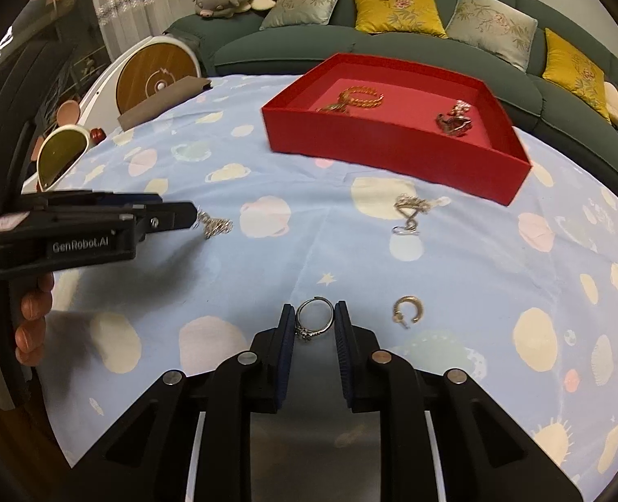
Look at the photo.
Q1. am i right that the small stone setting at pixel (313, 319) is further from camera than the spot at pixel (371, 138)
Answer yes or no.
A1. no

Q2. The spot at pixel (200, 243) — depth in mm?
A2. 181

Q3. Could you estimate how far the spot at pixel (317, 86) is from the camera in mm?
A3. 281

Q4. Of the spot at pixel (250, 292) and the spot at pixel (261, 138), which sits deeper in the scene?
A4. spot at pixel (261, 138)

